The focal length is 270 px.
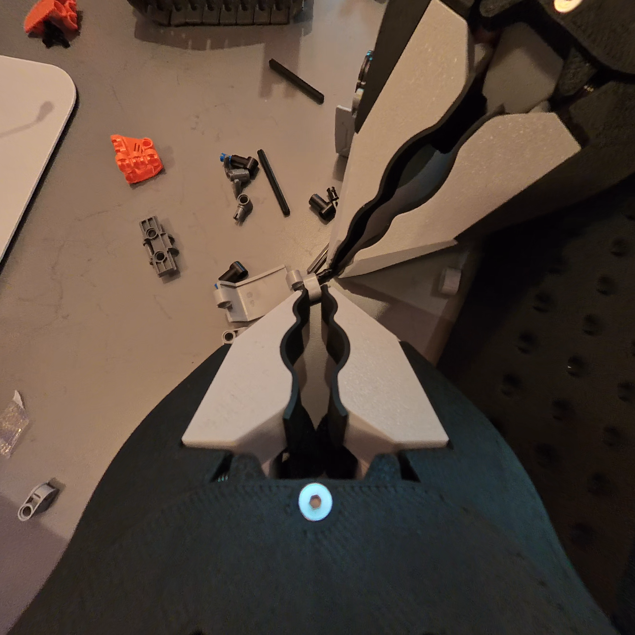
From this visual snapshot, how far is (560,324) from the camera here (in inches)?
4.93

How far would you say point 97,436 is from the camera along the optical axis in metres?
0.15

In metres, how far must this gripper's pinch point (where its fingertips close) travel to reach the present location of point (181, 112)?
0.16

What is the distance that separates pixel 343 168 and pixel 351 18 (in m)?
0.12

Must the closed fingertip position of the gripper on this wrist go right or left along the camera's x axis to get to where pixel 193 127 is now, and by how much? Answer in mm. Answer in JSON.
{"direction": "left", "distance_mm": 83}

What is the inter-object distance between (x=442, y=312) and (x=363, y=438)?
0.11 meters

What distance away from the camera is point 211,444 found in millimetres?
63

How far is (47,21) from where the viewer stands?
7.37 inches

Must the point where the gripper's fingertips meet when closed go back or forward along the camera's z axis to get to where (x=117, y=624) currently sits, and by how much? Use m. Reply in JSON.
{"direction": "back", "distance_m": 0.115}

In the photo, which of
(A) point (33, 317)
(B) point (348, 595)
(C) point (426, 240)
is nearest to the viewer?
(B) point (348, 595)

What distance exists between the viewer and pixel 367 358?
3.45 inches

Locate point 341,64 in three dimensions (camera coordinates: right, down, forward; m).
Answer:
(0.017, -0.172, 0.181)

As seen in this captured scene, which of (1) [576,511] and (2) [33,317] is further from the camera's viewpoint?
(2) [33,317]

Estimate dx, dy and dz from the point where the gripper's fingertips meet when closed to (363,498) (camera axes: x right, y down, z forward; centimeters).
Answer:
(0.8, 4.9, -10.2)

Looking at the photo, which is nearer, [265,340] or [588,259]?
[265,340]

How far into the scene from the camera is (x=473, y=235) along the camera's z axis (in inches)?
3.92

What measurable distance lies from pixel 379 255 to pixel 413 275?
41 millimetres

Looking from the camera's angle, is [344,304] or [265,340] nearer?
[265,340]

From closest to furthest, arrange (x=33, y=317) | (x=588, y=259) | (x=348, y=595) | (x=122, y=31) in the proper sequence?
(x=348, y=595)
(x=588, y=259)
(x=33, y=317)
(x=122, y=31)

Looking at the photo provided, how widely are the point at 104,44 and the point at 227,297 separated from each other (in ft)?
0.72

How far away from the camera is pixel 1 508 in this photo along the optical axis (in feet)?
0.47

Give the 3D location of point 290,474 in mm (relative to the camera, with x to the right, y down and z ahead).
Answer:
(-14, 81, 138)

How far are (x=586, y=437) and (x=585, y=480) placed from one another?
0.058 ft

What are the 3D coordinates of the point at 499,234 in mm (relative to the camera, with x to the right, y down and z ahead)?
(98, -45, 144)

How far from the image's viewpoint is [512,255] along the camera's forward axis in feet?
0.44

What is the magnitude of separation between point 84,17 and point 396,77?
0.869 ft

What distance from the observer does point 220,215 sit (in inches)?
6.54
